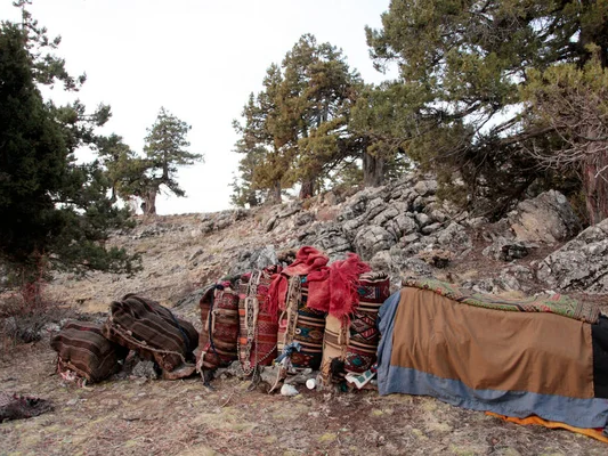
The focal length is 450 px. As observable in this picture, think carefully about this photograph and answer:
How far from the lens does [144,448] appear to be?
3.30 metres

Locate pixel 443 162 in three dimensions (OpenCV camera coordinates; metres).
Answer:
(3.56, -1.68, 11.55)

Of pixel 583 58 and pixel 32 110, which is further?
pixel 583 58

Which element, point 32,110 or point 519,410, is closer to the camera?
point 519,410

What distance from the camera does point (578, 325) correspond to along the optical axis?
3.16 metres

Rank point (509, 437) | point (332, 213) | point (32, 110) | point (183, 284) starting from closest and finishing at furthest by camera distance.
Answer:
1. point (509, 437)
2. point (32, 110)
3. point (183, 284)
4. point (332, 213)

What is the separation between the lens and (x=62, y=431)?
3660 millimetres

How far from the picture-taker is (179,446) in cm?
328

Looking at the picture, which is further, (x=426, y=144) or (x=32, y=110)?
(x=426, y=144)

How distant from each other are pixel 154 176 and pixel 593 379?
29817mm

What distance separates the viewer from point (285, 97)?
2318 centimetres

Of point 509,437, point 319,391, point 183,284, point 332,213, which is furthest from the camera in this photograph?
point 332,213

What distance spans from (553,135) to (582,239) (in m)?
3.03

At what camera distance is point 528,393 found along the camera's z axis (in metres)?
3.23

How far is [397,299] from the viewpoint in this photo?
3.85 metres

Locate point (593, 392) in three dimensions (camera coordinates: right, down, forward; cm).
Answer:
(197, 112, 304)

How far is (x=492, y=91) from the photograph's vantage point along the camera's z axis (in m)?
8.87

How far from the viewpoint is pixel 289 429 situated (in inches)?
136

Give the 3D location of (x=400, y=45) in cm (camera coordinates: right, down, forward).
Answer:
(220, -415, 1026)

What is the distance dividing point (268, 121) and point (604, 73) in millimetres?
18085

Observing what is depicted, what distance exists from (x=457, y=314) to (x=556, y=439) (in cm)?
104

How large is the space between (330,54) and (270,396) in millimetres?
22075

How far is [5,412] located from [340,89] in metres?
21.2
